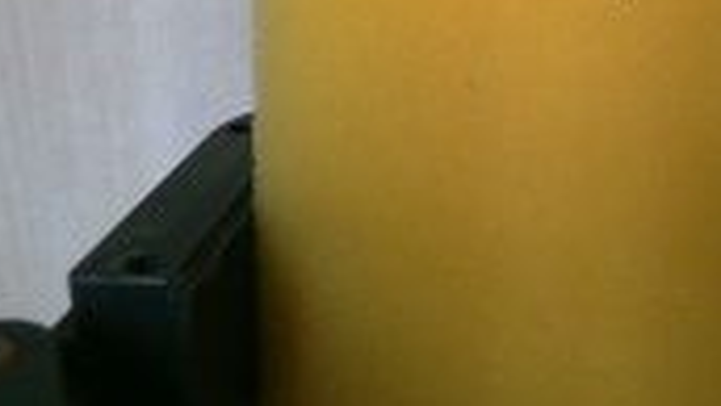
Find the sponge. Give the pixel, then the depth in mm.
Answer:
(693,6), 54 mm

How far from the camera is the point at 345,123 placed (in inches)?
2.54

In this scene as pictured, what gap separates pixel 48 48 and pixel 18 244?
0.038 meters

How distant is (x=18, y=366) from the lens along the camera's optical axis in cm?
6.4

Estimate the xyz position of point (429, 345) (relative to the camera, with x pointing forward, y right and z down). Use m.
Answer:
(0.065, 0.005, 0.010)

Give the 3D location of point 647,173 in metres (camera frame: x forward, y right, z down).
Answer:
(0.058, 0.019, -0.002)

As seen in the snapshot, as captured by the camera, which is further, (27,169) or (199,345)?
(27,169)

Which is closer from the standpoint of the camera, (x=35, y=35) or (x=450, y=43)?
(x=450, y=43)

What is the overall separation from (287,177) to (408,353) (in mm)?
16

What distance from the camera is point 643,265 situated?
6.0 centimetres

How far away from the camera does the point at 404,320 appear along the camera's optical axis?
0.065 metres

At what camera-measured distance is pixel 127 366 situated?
0.221 feet

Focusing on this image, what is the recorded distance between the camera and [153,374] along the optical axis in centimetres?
6.8

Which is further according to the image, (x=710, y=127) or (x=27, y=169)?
(x=27, y=169)

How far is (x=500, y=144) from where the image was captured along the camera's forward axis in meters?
0.060

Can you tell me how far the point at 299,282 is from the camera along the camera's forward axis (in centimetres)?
7.0

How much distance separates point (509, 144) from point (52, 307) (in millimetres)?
151
